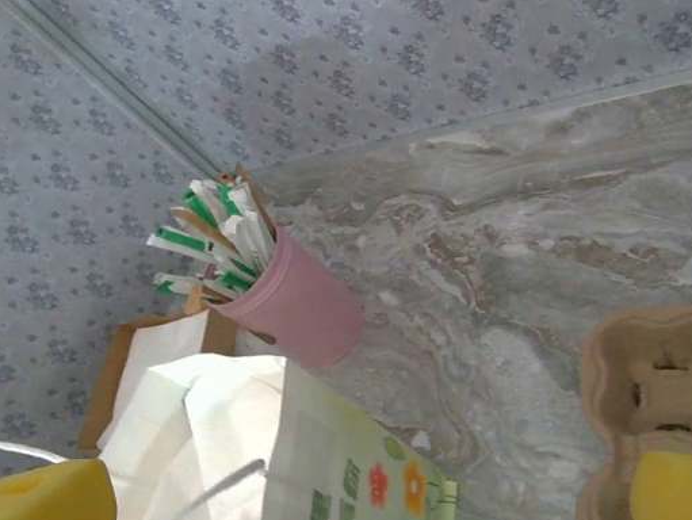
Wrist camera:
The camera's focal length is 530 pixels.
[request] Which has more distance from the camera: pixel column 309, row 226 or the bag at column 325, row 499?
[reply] pixel column 309, row 226
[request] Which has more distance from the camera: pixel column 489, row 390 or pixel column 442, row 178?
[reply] pixel column 442, row 178
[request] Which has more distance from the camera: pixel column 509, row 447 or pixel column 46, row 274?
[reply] pixel column 46, row 274
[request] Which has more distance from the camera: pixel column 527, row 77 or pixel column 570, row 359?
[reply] pixel column 527, row 77
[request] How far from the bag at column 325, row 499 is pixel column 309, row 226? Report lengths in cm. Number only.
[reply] 54.5
